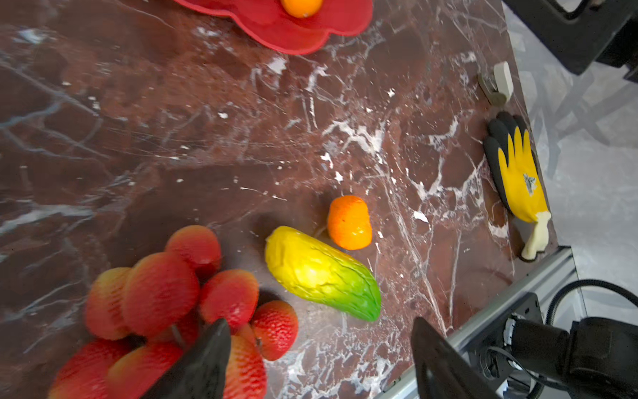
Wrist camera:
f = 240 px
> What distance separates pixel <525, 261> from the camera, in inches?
16.4 in
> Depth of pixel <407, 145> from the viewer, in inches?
12.8 in
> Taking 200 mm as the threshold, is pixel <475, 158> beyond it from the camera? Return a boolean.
true
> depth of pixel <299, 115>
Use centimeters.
25.2 cm
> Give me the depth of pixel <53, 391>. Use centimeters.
12.9 cm
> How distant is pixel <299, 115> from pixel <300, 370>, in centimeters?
22.9 cm
